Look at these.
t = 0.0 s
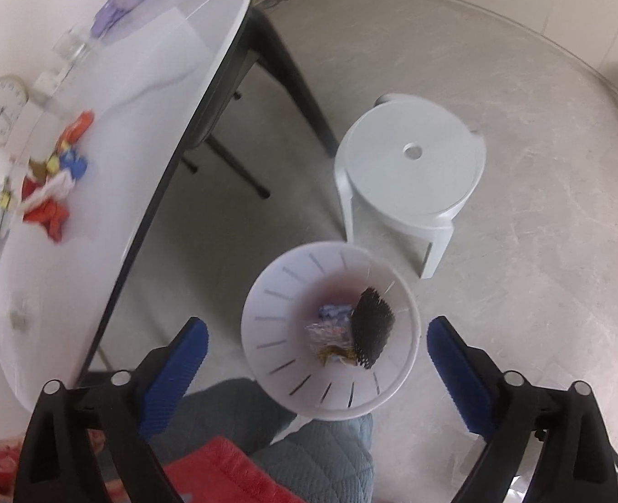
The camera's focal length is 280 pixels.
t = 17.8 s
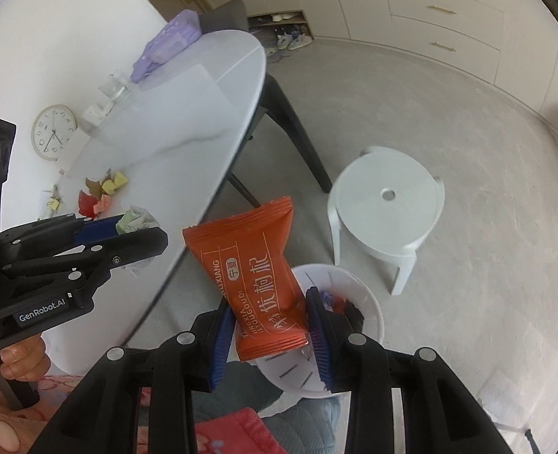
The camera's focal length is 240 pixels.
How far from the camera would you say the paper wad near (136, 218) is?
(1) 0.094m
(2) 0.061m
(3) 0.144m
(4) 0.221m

(3) 0.144m

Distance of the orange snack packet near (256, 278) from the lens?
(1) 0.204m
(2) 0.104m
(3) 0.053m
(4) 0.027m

(2) 0.104m

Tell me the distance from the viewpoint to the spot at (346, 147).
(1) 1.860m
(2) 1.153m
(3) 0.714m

(2) 1.153m

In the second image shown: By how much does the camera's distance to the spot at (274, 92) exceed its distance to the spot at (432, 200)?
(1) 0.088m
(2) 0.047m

(1) 0.088m

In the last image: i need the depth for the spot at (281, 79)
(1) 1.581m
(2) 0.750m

(1) 1.581m

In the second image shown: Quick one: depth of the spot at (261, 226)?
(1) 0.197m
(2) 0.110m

(2) 0.110m

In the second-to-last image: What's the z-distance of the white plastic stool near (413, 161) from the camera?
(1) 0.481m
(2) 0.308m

(1) 0.481m

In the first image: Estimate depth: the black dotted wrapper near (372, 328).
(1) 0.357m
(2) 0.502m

(2) 0.502m

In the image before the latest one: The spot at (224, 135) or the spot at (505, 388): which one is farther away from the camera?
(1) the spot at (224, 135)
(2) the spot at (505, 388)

(1) the spot at (224, 135)

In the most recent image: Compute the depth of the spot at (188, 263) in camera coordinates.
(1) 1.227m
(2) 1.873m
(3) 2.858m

(1) 1.227m

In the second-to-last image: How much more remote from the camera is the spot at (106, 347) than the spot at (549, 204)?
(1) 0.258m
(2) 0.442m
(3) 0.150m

(2) 0.442m

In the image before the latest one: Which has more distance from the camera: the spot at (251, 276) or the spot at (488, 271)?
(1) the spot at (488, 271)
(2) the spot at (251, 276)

(2) the spot at (251, 276)

